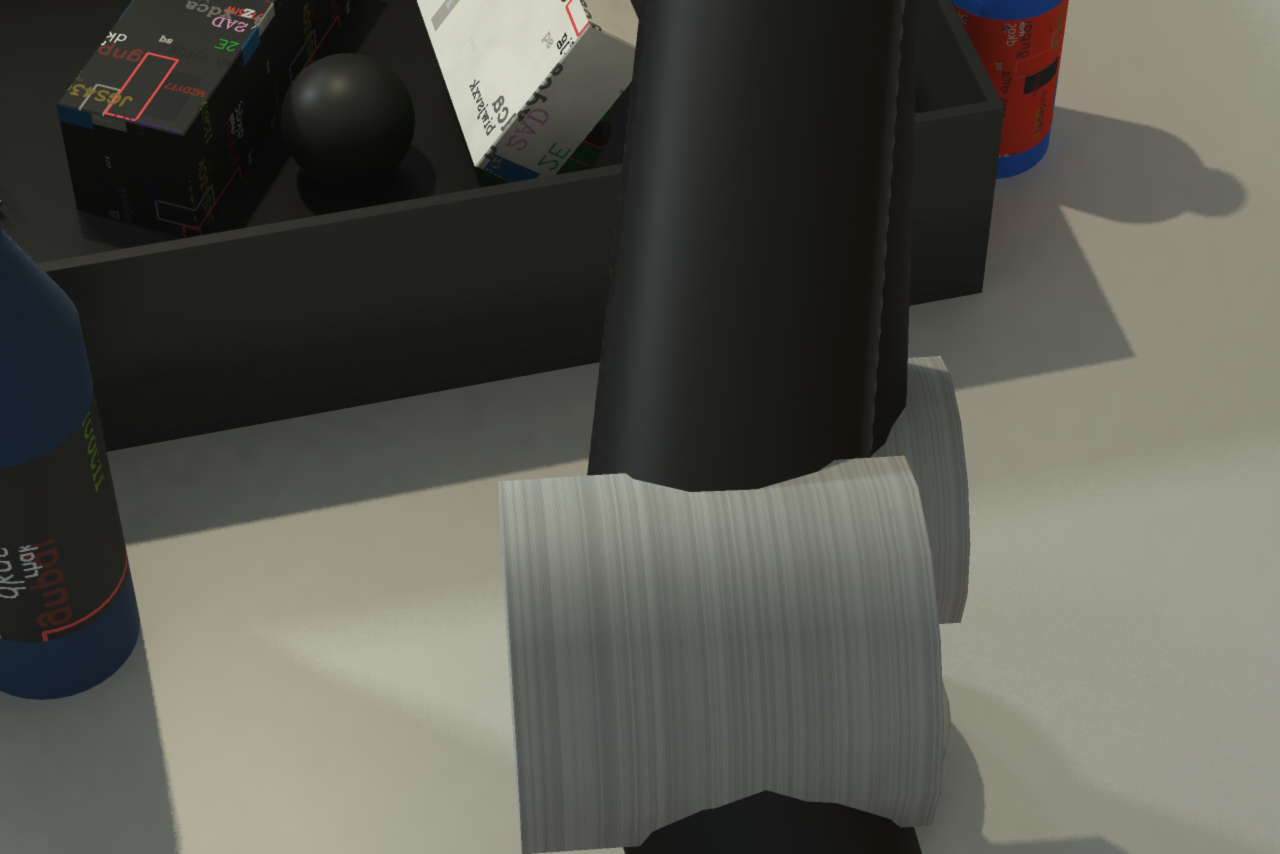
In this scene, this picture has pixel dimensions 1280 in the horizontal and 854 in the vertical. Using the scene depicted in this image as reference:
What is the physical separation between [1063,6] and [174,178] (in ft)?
1.443

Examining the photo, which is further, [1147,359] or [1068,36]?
[1068,36]

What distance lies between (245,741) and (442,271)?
0.234m

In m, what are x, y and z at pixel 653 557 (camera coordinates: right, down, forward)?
(0.004, 0.034, 0.772)

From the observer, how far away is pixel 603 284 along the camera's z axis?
4.476 feet

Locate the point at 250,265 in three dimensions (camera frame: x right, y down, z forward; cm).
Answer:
(-17.3, -7.2, 130.1)

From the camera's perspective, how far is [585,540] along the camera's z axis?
776 millimetres

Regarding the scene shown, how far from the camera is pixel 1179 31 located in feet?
5.138

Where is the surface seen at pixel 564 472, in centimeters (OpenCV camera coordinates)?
(-3.5, 2.1, 135.5)

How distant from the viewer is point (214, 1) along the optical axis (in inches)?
57.79

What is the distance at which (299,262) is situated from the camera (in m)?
1.307

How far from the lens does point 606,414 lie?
0.823 m

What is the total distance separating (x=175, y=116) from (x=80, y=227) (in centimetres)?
9.0

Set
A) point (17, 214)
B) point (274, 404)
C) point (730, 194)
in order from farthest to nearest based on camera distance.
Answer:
1. point (17, 214)
2. point (274, 404)
3. point (730, 194)

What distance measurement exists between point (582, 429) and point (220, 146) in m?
0.240

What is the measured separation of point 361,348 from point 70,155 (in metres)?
0.198

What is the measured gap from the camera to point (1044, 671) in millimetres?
1277

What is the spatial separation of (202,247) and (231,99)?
18.1cm

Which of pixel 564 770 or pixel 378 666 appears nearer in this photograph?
pixel 564 770

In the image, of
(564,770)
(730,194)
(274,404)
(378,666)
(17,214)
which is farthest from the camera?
(17,214)

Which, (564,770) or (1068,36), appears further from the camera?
(1068,36)

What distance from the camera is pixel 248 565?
4.323 ft

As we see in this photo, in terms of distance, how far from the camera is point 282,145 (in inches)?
59.10
